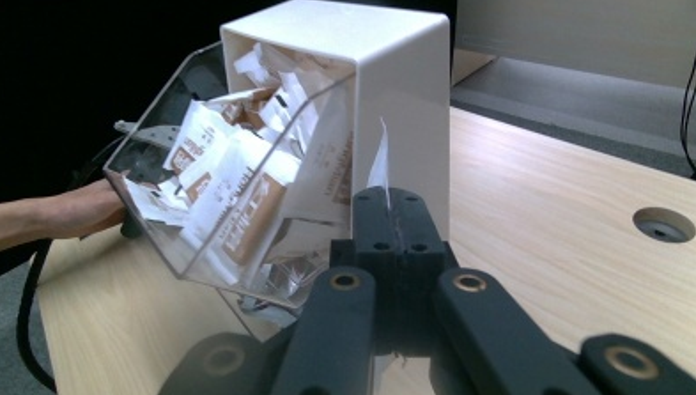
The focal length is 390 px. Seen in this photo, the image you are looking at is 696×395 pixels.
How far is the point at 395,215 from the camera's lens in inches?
3.91

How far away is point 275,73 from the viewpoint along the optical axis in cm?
24.4

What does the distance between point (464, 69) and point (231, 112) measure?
2077 millimetres

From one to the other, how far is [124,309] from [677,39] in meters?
1.706

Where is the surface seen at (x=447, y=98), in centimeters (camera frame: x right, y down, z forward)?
(5.7, -5.7, 21.9)

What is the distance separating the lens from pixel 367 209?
101 millimetres

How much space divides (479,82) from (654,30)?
2.923 feet

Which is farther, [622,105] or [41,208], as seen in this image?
[622,105]

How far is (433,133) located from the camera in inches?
8.83

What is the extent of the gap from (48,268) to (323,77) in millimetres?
486

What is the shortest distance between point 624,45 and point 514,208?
4.480 ft

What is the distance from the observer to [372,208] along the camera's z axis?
103 mm

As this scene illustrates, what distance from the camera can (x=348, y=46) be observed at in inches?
7.06

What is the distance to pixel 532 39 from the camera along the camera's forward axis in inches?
62.54

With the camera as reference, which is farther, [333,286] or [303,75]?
[303,75]

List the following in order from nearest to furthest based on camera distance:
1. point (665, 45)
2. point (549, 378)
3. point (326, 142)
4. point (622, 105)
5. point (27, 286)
point (549, 378) → point (326, 142) → point (27, 286) → point (665, 45) → point (622, 105)

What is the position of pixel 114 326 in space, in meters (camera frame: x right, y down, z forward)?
(-0.244, 0.135, 0.402)

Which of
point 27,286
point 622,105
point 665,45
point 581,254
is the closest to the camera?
point 581,254

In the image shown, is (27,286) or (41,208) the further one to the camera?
(27,286)

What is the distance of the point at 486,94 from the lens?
6.880ft

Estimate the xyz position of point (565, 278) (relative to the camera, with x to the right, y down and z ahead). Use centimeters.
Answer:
(20.1, 7.5, 35.1)

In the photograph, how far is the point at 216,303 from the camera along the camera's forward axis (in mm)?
402

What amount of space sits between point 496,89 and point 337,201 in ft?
6.857
